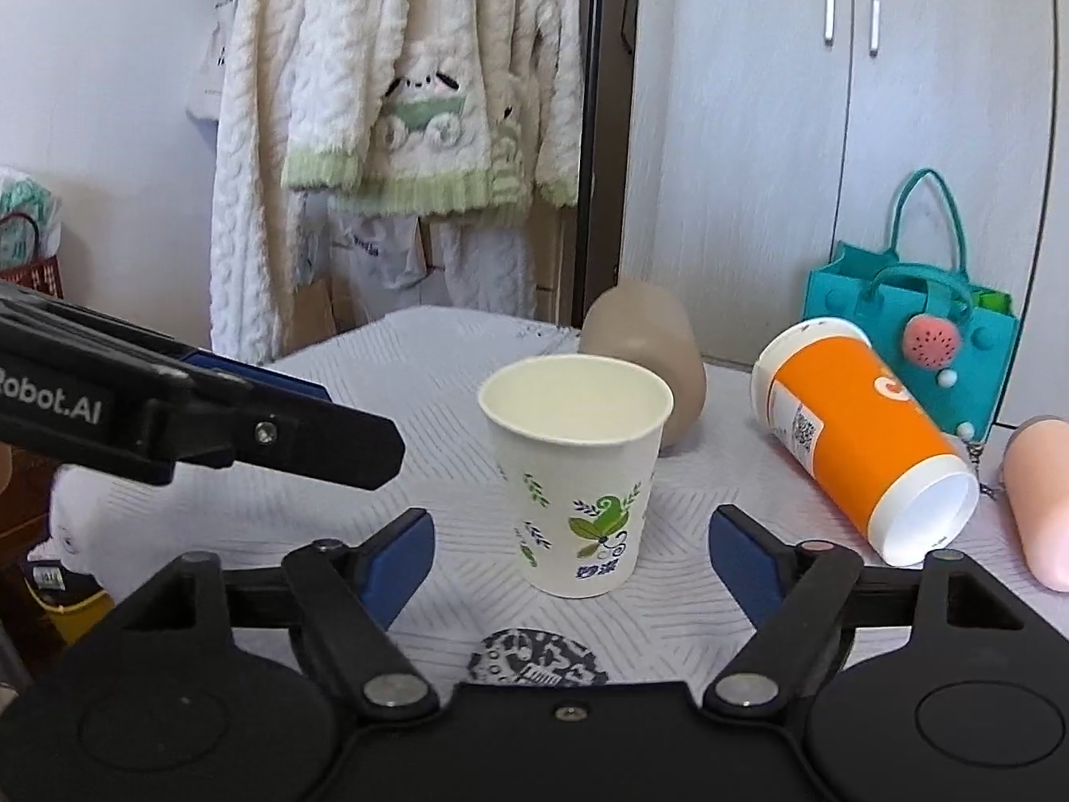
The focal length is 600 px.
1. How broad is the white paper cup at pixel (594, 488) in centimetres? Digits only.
5.5
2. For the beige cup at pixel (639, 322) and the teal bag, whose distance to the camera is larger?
teal bag
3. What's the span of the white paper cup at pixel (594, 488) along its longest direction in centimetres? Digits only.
9.6
